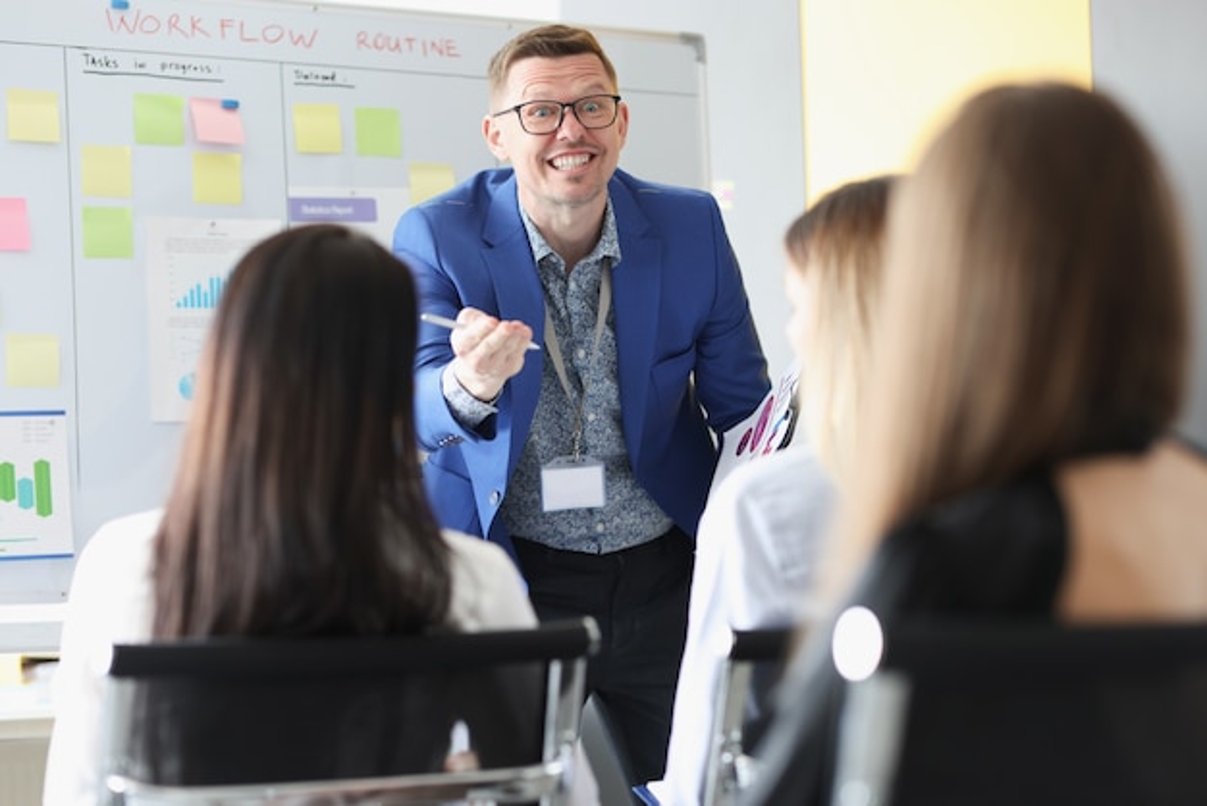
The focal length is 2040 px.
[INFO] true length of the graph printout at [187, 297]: 0.9 ft
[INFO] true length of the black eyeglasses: 0.5 ft
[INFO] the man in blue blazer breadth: 1.4 ft
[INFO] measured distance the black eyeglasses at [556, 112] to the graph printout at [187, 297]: 2.0 ft
